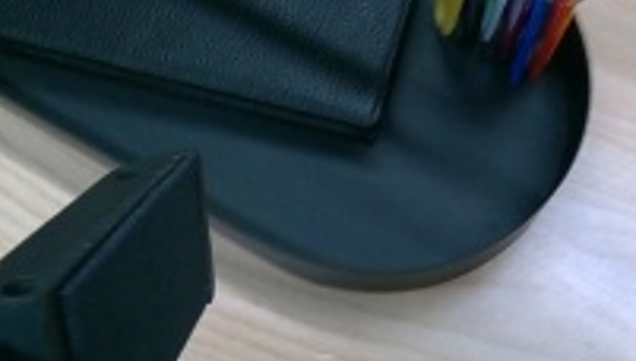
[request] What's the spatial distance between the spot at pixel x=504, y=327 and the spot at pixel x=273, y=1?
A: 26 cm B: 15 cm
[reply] B
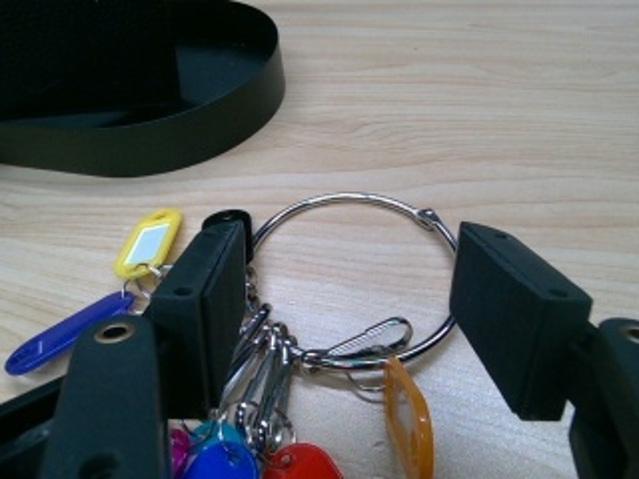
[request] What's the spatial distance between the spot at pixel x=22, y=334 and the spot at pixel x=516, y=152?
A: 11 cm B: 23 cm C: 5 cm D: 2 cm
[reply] B
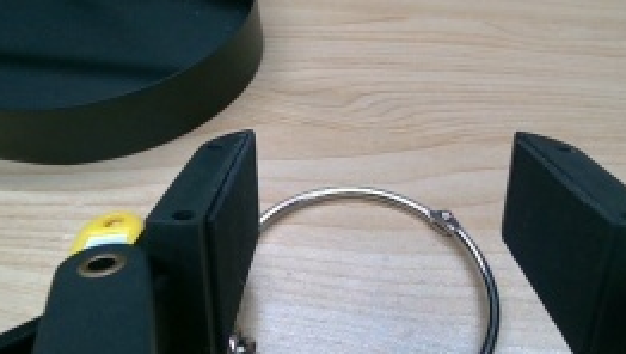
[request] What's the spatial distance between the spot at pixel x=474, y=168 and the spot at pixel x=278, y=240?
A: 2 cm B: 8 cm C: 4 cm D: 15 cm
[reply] B
